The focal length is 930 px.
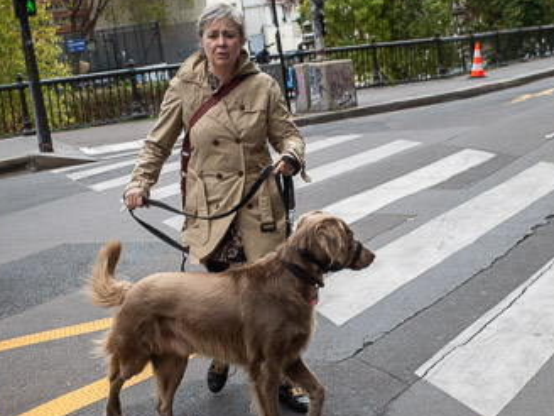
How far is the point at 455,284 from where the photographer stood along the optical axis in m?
7.00

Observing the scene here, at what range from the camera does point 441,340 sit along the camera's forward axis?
19.3 feet

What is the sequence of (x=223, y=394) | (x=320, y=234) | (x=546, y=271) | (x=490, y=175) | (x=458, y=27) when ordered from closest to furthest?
(x=320, y=234)
(x=223, y=394)
(x=546, y=271)
(x=490, y=175)
(x=458, y=27)

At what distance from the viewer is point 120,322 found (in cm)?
444

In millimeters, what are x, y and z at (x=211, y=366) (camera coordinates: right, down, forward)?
(-364, 885, 5177)

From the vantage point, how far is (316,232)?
4.24m

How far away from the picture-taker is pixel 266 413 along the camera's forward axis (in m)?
4.36

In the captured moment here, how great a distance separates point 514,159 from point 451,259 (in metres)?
4.18

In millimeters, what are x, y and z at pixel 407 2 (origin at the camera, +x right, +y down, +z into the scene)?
(4634, -7290, 33494)

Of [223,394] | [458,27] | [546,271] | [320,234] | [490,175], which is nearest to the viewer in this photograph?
[320,234]

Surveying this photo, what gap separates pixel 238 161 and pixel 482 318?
235 cm

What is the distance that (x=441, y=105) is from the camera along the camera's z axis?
19.1m

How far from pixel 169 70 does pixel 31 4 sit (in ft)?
17.3

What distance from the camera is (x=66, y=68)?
3768 cm

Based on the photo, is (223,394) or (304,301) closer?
(304,301)

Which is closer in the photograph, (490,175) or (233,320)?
(233,320)

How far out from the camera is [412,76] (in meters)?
27.0

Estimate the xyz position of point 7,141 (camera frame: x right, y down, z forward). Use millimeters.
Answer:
(-5142, -1275, 17496)

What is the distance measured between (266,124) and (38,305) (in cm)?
329

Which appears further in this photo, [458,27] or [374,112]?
[458,27]

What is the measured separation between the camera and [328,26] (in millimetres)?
35423

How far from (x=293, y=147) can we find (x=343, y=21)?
1203 inches

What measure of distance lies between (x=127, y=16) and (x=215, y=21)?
237 ft
